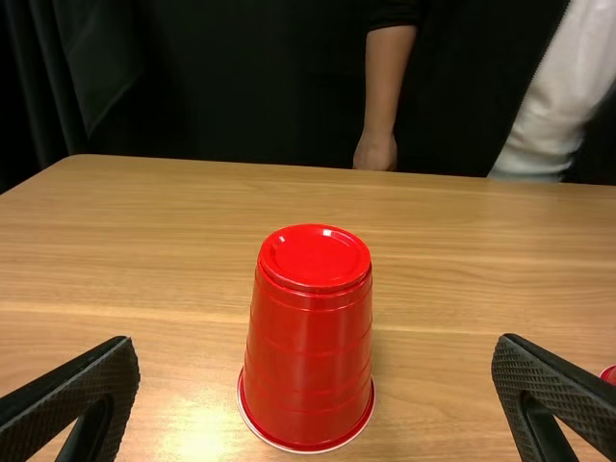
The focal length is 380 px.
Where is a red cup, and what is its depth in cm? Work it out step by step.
Position in the image: (304, 385)
Edges: (247, 338), (370, 338)
Span in the image = 370 - 247 = 123 px
Actual span ≈ 7.3 cm
Distance = focal length × actual span / span in the image = 380 × 7.3 / 123 = 22.6 cm
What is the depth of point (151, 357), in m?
0.28
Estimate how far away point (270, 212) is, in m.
0.48
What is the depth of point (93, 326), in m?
0.30
